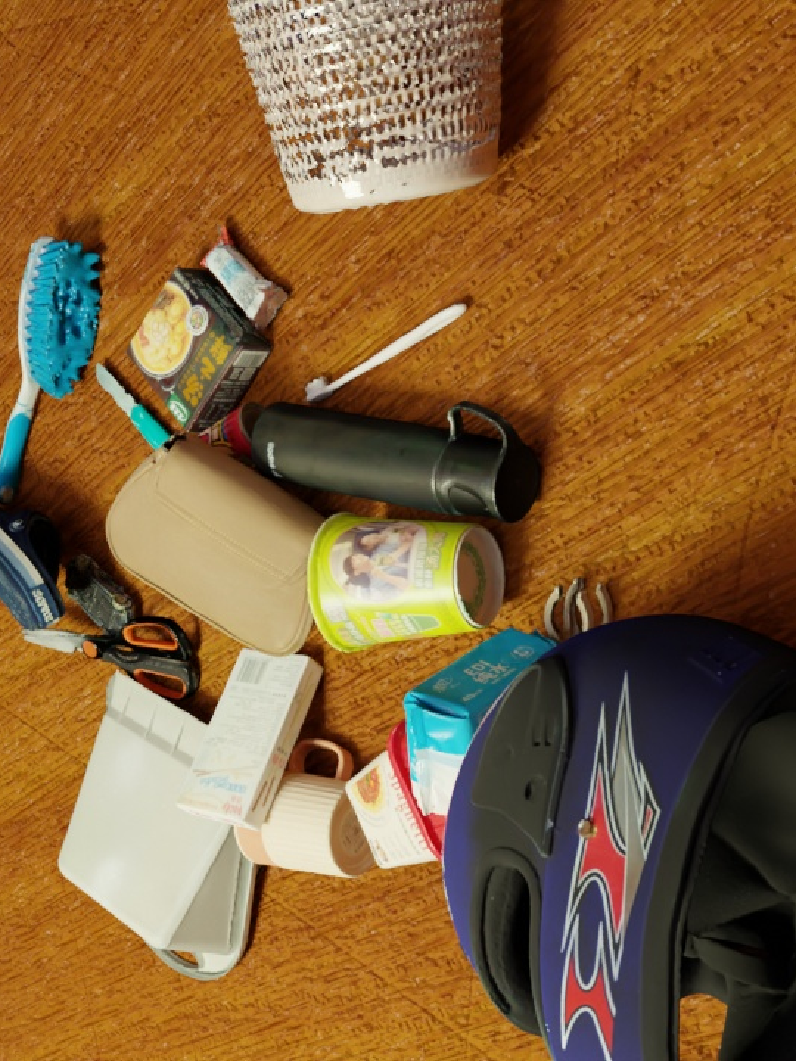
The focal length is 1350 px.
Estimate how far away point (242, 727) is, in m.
1.17
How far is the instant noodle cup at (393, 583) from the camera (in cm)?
104.3
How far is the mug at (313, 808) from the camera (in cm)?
116.7
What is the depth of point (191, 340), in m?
1.21
